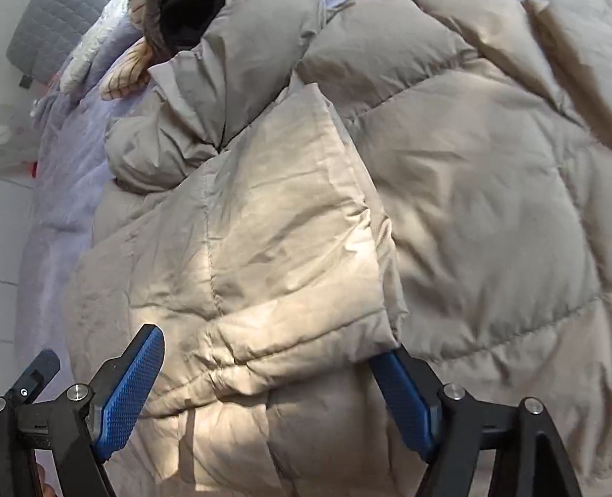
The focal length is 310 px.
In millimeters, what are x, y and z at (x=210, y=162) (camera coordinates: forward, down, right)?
(166, -49, -54)

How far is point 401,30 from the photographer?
11.8 cm

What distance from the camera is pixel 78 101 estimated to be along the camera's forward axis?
0.78m

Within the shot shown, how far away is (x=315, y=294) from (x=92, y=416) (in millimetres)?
80

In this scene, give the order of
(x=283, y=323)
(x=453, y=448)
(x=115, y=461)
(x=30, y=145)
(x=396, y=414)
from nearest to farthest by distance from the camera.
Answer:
(x=453, y=448) < (x=396, y=414) < (x=283, y=323) < (x=115, y=461) < (x=30, y=145)

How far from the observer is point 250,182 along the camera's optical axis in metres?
0.13

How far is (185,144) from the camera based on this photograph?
180mm

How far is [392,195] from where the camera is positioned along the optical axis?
0.12 meters

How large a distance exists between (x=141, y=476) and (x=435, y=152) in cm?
27.2

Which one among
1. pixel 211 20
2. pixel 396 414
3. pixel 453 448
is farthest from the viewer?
pixel 211 20

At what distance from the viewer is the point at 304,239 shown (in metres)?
0.11

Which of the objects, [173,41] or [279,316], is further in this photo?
[173,41]

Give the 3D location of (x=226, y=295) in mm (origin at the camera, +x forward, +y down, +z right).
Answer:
(127, 20, -33)

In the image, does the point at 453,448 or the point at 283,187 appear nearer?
the point at 453,448

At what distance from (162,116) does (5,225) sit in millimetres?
2099

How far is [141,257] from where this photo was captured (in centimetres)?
17.6

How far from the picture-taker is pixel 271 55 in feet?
0.46

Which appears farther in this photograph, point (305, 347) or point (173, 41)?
point (173, 41)

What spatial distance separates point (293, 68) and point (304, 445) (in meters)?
0.17

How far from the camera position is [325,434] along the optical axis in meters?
0.10

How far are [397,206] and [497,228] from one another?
0.137 ft

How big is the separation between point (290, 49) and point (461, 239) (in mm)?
123

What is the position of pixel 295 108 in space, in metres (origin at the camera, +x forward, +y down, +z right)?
(0.131, -0.064, -0.003)
